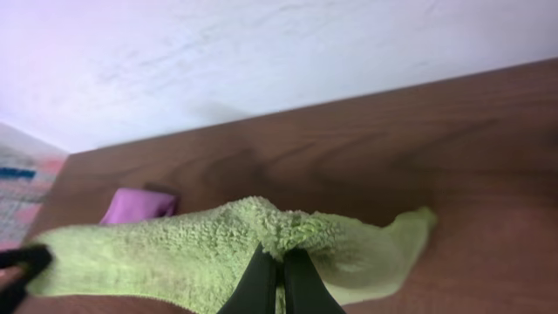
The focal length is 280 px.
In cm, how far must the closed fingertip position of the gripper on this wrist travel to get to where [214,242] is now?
4.4

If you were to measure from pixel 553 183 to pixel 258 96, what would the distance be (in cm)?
35.9

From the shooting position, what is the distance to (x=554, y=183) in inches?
9.37

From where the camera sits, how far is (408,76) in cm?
34.7

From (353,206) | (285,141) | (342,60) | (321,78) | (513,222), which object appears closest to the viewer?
(513,222)

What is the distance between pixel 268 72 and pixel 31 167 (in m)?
1.017

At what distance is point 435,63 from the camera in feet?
1.059

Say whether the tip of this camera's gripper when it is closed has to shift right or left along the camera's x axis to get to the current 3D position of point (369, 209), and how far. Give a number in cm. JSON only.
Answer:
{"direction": "right", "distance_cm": 10.2}

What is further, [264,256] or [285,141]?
[285,141]

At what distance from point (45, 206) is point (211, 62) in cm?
68.2

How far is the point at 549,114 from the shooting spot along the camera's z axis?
0.858 ft

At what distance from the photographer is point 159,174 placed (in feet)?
1.789

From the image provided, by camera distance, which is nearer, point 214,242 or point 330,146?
point 214,242

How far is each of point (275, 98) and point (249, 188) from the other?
14.7 cm

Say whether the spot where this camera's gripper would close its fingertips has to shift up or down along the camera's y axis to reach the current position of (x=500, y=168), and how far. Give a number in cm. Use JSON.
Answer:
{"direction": "up", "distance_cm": 2.3}

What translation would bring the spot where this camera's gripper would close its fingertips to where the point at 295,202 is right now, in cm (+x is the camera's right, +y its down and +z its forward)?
(2.4, 2.5, 26.5)

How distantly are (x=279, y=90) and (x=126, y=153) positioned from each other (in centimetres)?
42.5

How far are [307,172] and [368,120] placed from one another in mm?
102

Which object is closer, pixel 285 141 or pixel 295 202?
pixel 295 202

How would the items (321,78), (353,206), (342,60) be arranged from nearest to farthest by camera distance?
1. (353,206)
2. (342,60)
3. (321,78)

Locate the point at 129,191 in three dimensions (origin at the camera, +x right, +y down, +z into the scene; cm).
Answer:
(-26.0, 6.3, 49.7)

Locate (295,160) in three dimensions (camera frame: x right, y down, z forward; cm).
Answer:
(2.6, 0.7, 39.0)

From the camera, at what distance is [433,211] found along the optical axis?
275 millimetres

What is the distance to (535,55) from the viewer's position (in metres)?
0.286

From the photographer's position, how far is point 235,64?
1.352ft

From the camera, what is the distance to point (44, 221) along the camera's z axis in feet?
2.362

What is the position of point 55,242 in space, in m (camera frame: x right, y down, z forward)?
(-0.173, 0.068, 0.219)
